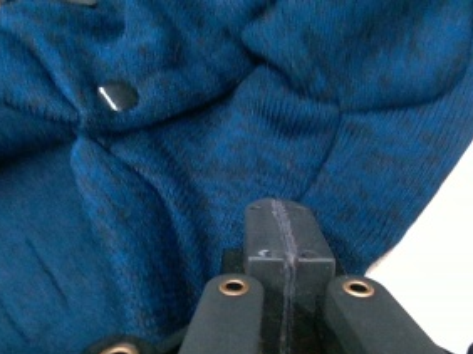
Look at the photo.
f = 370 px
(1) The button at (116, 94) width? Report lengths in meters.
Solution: 0.014m.
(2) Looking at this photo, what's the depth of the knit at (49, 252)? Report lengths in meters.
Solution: 0.132m.
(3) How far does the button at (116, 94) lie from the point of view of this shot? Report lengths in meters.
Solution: 0.157m.
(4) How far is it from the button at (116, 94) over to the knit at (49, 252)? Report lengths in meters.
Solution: 0.071m.
